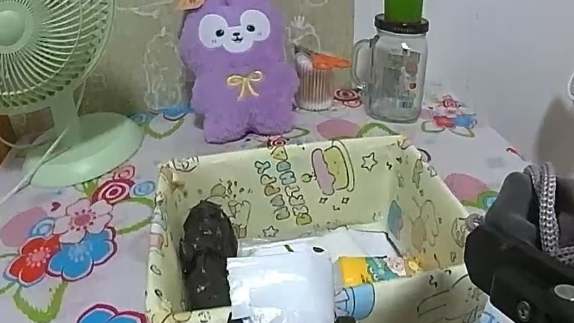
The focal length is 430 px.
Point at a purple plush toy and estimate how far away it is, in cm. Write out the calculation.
Pixel: (233, 41)
Endpoints: (191, 70), (283, 49)
Size in the image = √((283 - 191)² + (70 - 49)²) = 94 px
Actual size ≈ 12.0 cm
Distance from the camera = focal length · actual size / size in the image = 430 · 12.0 / 94 = 54.9 cm
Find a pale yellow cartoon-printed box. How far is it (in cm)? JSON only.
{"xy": [288, 190], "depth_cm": 34.3}
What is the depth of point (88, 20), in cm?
36.5
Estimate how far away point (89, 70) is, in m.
0.41
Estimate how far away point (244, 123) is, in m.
0.53
